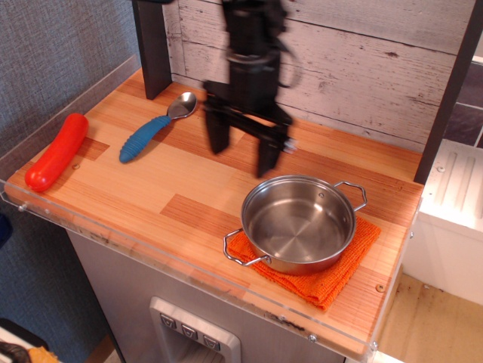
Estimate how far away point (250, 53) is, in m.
0.37
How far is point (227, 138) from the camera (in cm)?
46.6
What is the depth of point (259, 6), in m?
0.38
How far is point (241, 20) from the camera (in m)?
0.36
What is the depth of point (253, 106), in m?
0.40
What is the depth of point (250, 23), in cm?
36.0
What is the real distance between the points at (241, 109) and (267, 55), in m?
0.05
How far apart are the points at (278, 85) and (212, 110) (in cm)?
6.6
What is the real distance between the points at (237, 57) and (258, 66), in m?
0.02
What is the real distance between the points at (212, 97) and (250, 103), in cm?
5.5
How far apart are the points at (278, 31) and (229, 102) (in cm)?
7.6
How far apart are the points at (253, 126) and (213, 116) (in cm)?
4.3
